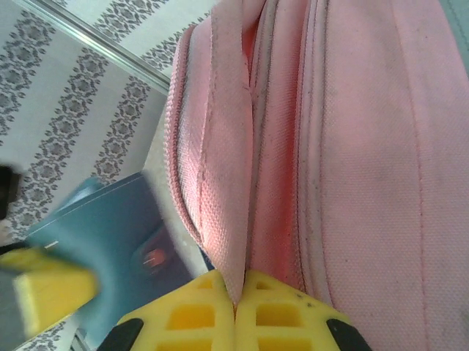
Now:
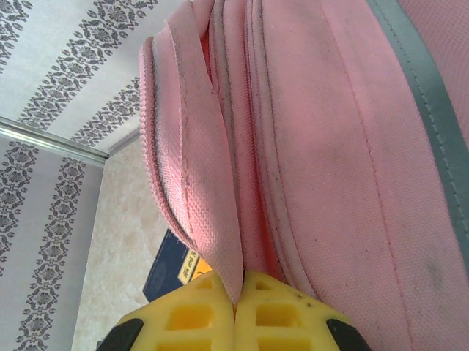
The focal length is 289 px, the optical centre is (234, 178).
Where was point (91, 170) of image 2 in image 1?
[155, 95]
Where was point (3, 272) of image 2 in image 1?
[61, 176]
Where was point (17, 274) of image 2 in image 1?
[73, 181]
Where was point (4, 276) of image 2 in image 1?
[62, 179]
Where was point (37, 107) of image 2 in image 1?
[116, 15]
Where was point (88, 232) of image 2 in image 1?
[141, 157]
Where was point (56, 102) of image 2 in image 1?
[137, 12]
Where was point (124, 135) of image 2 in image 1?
hidden
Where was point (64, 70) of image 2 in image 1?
out of view
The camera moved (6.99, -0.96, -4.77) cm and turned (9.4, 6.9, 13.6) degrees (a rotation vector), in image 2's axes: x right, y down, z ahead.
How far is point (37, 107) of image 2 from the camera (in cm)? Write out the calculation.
In image 1: (116, 15)
Lens distortion: small
With the camera's turn undone = (116, 15) rotated by (-9.4, -6.9, -13.6) degrees = (53, 99)
Shift in x = 53 - 37 = 16 px
Pixels from centre = 53 - 234 = -181 px
Depth = (focal length * move right - pixels from centre * move ahead) / shift = (289 * 6.99 - (-181) * (-4.77)) / 16 = (2020.11 - 863.37) / 16 = 1156.74 / 16 = 72.3 cm
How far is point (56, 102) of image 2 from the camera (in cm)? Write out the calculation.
In image 1: (137, 12)
Lens distortion: small
With the camera's turn undone = (137, 12) rotated by (-9.4, -6.9, -13.6) degrees = (74, 93)
Shift in x = 74 - 56 = 18 px
Pixels from centre = 74 - 234 = -160 px
Depth = (focal length * move right - pixels from centre * move ahead) / shift = (289 * 6.99 - (-160) * (-4.77)) / 18 = (2020.11 - 763.2) / 18 = 1256.91 / 18 = 69.8 cm
